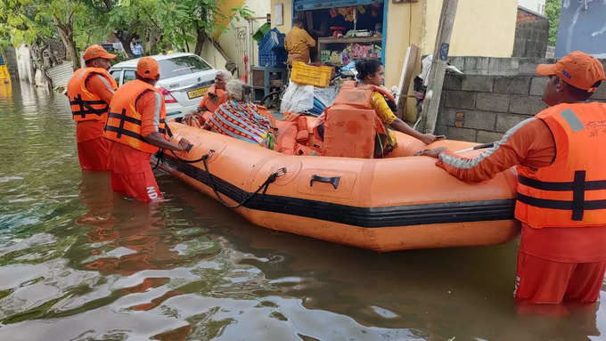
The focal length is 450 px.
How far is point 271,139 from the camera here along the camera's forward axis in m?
4.84

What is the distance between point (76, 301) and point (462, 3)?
8.10m

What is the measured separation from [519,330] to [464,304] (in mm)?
348

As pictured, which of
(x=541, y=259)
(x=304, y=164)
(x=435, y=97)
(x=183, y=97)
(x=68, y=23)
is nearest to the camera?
(x=541, y=259)

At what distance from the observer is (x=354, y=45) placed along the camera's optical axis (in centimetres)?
894

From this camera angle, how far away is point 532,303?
98.2 inches

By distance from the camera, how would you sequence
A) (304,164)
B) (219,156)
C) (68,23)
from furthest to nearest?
(68,23), (219,156), (304,164)

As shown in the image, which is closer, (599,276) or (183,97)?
(599,276)

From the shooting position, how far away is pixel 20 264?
123 inches

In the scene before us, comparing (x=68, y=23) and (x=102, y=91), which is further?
(x=68, y=23)

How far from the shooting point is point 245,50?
40.0 ft

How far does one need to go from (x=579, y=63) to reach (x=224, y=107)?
3.38 meters

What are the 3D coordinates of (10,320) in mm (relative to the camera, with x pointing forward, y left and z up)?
(2439, 1597, -821)

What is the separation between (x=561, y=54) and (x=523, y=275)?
849cm

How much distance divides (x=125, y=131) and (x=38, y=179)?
2268 mm

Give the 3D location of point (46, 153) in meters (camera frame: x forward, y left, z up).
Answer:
(6.83, 3.91, 0.26)

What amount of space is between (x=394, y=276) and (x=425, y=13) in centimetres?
594

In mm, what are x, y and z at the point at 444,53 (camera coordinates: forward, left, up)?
(5676, -1792, 1481)

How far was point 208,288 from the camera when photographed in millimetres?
2850

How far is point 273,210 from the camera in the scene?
3.46m

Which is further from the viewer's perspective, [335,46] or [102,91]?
[335,46]

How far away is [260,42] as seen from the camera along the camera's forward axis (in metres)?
10.4

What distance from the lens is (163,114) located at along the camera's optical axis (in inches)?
161
